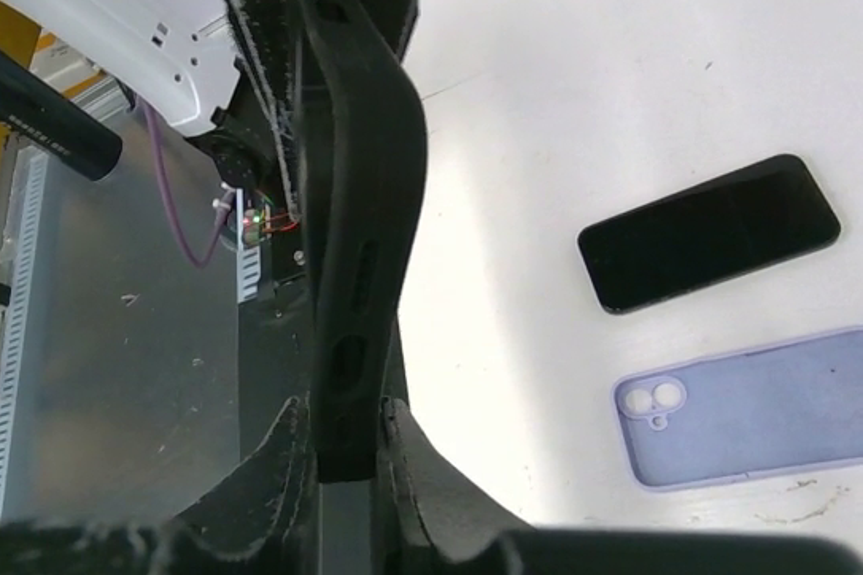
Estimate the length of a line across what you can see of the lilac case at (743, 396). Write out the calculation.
True span ≈ 7.3 cm
Edge pixels: (736, 353), (756, 474)
Apparent span = √((756 − 736)² + (474 − 353)²) = 123 px
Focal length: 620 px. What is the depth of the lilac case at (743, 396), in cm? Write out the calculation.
Depth = focal length × true span ÷ apparent span = 620 × 7.3 ÷ 123 = 36.8 cm
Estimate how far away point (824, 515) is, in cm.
33.7
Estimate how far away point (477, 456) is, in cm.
43.9
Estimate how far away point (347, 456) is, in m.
0.111
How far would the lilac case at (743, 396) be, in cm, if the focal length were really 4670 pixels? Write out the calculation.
Depth = focal length × true span ÷ apparent span = 4670 × 7.3 ÷ 123 = 277.2 cm
